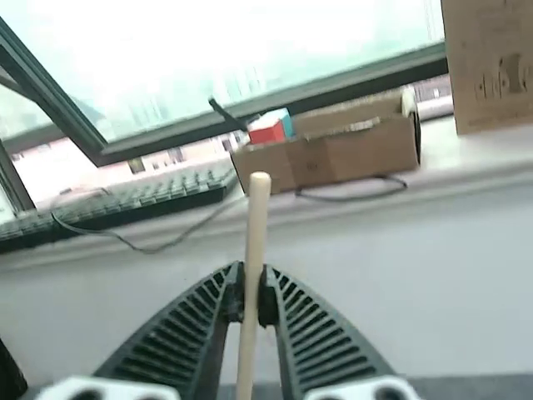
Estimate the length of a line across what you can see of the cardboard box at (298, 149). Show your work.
Real size ≈ 17.6 cm
Edges: (233, 162), (419, 127)
Apparent size = √((419 - 233)² + (162 - 127)²) = 189 px
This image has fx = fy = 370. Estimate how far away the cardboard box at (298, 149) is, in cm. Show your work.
Depth = focal length × real size / apparent size = 370 × 17.6 / 189 = 34.5 cm
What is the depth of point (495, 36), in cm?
33.0
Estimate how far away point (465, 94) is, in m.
0.361
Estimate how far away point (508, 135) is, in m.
0.344
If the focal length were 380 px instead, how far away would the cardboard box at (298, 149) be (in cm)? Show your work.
Depth = focal length × real size / apparent size = 380 × 17.6 / 189 = 35.4 cm
